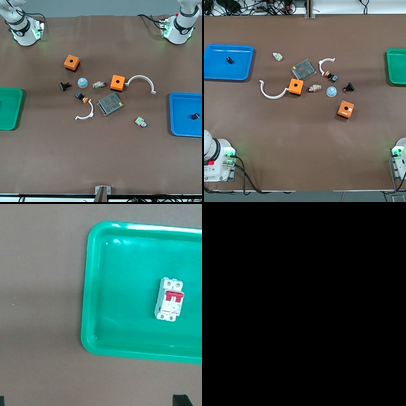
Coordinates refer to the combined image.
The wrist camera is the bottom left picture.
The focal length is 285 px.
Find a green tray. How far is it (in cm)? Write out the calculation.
Pixel: (165, 354)
Edges: (165, 360), (176, 228)
Span in pixels = sqrt((176 - 165)^2 + (360 - 228)^2) = 132 px
Actual span ≈ 26.0 cm
Distance from the camera = focal length * actual span / span in pixels = 285 * 26.0 / 132 = 56.1 cm
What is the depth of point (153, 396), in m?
0.610
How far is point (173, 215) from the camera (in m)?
0.551
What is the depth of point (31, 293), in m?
0.584
